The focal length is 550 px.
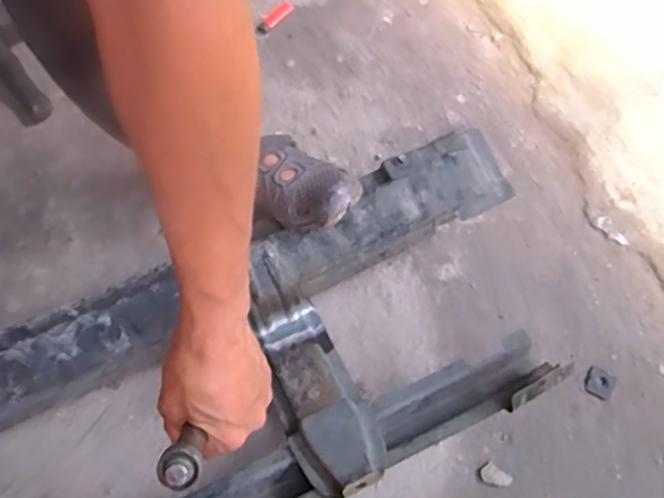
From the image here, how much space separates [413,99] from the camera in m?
0.894

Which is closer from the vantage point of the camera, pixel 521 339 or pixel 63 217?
pixel 521 339

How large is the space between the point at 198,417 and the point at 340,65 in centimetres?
69.7

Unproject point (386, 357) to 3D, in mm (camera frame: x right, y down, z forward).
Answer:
(71, 140, 706)

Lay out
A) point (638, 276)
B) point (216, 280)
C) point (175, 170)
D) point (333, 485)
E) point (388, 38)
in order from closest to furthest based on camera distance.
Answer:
point (175, 170) < point (216, 280) < point (333, 485) < point (638, 276) < point (388, 38)

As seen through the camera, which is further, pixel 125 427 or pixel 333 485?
pixel 125 427

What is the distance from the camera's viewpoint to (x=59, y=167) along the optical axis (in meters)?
0.827

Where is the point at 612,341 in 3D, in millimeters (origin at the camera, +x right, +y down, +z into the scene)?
(361, 120, 705)

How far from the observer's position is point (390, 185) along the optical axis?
70.6 cm

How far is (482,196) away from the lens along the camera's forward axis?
0.696m

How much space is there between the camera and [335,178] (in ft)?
2.203

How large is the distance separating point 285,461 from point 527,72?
71.7 cm

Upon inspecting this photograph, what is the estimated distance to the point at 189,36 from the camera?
24.5cm

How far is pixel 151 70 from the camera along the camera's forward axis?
0.854 feet

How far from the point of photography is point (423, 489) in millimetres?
630

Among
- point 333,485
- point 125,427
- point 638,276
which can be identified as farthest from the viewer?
point 638,276

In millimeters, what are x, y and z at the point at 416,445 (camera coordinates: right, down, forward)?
(84, 196, 546)

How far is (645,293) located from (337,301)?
41.7cm

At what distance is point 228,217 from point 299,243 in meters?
0.370

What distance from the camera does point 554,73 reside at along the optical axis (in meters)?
0.890

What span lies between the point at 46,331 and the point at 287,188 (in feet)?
1.095

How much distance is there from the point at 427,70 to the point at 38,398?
29.40 inches
